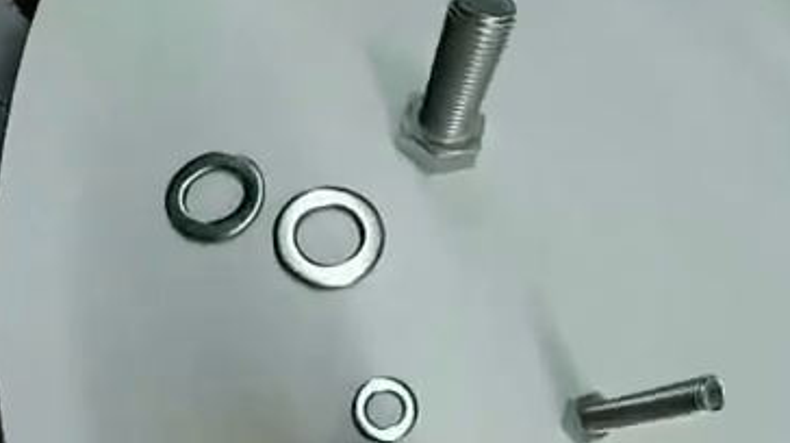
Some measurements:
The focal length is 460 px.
Relative to the camera, the small washer near (330, 276) sits at a depth of 5.9 inches.
Side to side, the width of the small washer near (330, 276) is about 1.4 inches.
